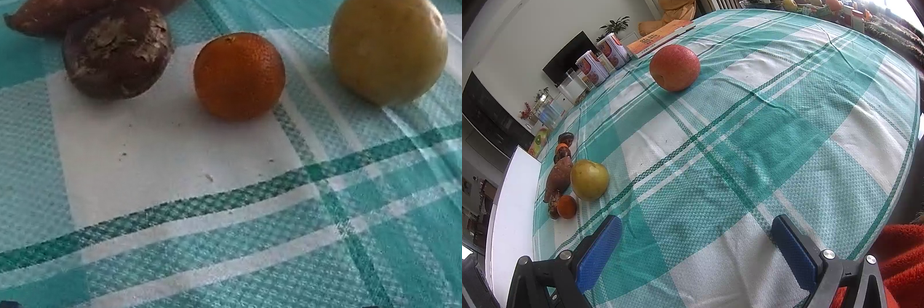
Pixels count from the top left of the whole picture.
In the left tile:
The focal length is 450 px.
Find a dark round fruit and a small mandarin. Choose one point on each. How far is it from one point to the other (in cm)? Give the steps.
Dark round fruit: at (117, 50), depth ≈ 15.1 cm
Small mandarin: at (238, 76), depth ≈ 14.5 cm
Gap across the image ≈ 4.3 cm
Depth gap = 15.1 − 14.5 = 0.6 cm
Distance = √(gap across the image² + depth gap²) = √(4.3² + 0.6²) = 4.3 cm
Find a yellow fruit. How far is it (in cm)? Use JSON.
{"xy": [387, 42], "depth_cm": 14.5}
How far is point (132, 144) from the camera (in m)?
0.154
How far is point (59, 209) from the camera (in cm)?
13.8
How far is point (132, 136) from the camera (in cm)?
15.6
